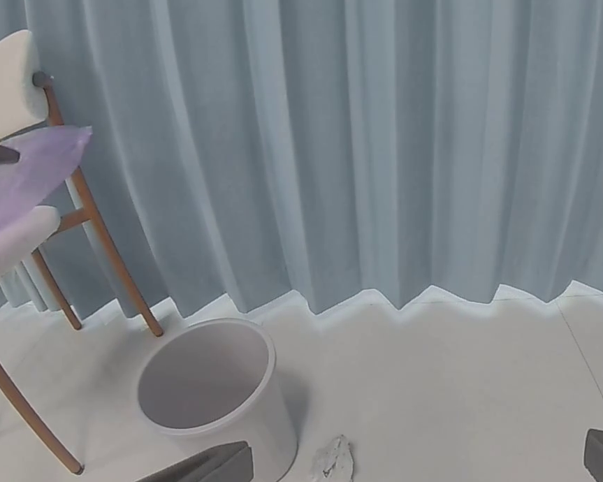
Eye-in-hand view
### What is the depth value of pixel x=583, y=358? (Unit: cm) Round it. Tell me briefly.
60 cm.

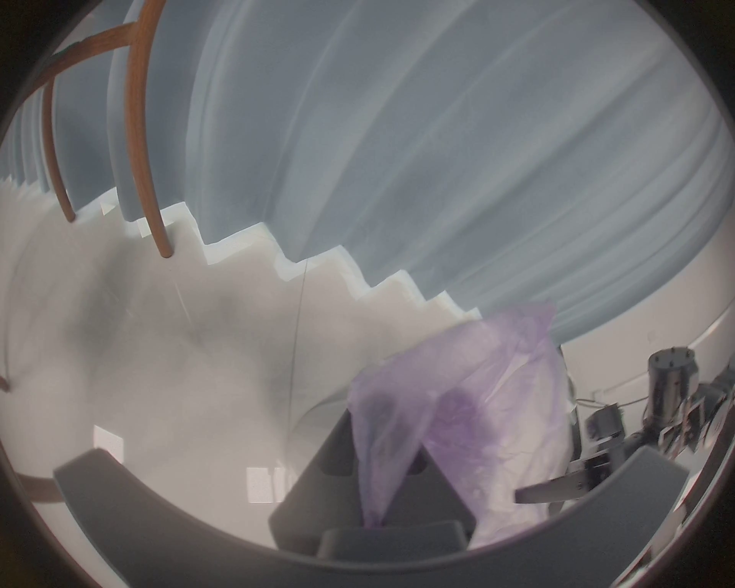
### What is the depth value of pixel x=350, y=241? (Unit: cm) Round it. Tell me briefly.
45 cm.

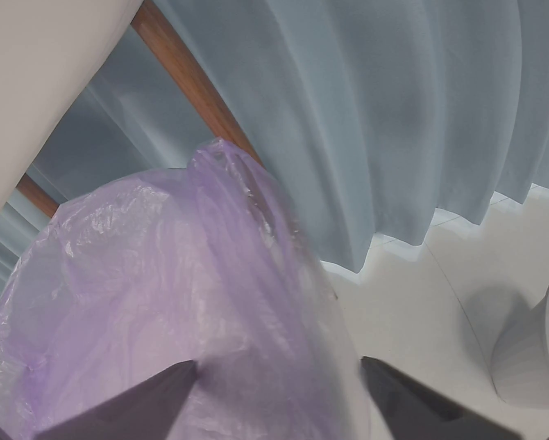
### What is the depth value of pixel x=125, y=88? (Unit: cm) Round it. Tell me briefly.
21 cm.

